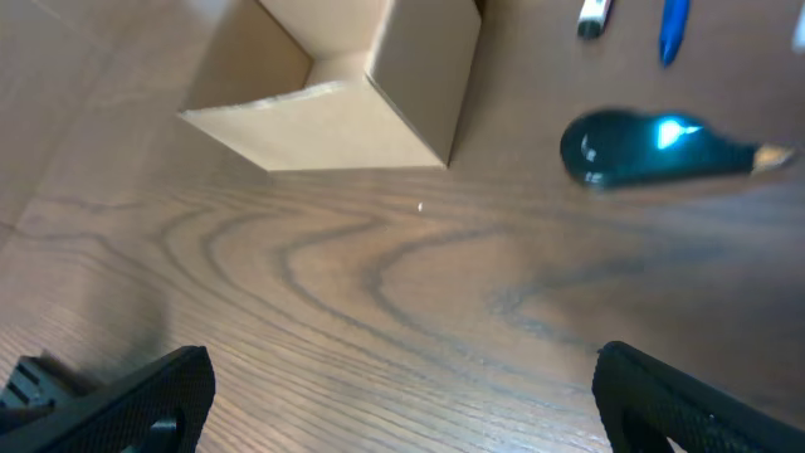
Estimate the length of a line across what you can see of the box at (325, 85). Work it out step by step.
True size ≈ 21.4 cm
Edges: (193, 85), (466, 85)
Size in the image = 466 - 193 = 273 px
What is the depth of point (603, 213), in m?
0.22
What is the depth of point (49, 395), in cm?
39.1
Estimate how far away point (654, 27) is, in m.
0.25
